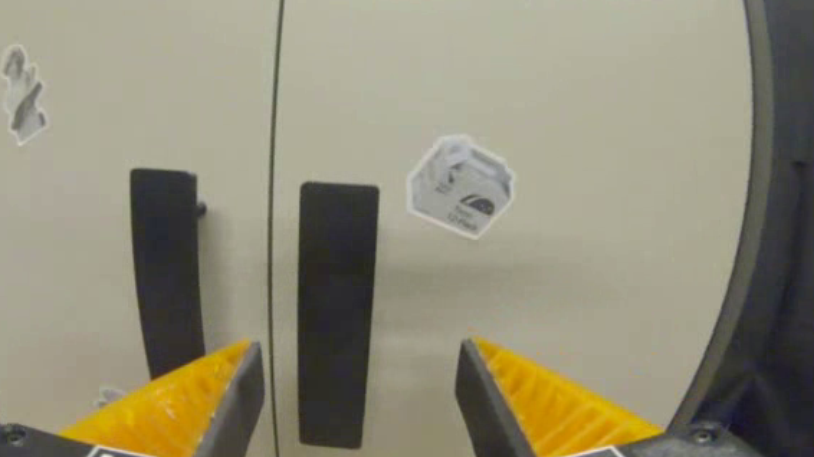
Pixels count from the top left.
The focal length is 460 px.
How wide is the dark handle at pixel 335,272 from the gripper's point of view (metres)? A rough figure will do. The dark handle at pixel 335,272: about 0.03 metres.
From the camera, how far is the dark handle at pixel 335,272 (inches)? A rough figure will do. It's 7 inches away.
